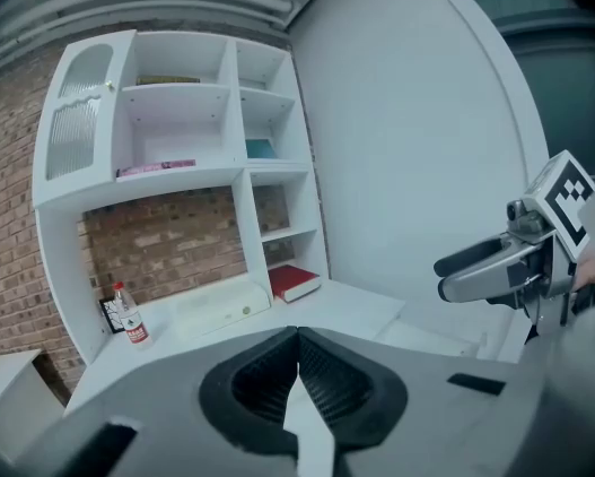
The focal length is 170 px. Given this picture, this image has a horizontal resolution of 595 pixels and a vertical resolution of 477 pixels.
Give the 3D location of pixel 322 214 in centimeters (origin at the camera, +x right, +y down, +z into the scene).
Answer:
(17.6, -17.3, 119.3)

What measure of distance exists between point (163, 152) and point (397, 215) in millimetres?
1108

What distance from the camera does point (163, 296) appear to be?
0.644 meters

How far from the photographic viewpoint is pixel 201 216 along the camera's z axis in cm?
74.4

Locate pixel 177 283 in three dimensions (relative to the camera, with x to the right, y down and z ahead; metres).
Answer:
(-0.560, 0.206, 0.686)

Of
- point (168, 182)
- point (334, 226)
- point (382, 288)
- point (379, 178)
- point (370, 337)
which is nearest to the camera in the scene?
point (370, 337)

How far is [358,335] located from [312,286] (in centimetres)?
28.9

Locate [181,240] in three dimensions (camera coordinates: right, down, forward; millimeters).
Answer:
(-535, 5, 696)

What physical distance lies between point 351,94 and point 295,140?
0.482 meters

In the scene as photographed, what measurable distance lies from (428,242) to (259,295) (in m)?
0.751

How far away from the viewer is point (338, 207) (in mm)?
1064

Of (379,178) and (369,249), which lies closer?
(379,178)

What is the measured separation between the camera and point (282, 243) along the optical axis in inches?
39.29

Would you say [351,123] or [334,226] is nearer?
[351,123]

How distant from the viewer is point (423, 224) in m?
0.658

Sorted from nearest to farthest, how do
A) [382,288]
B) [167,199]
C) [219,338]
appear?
1. [219,338]
2. [167,199]
3. [382,288]

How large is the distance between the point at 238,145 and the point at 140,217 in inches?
21.17

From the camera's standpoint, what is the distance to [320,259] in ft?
2.478

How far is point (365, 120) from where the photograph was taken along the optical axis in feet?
2.506

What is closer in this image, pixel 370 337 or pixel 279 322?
pixel 370 337

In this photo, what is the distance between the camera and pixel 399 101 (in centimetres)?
59.7

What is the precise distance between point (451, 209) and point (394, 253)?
346 mm

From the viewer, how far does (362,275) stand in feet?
3.295
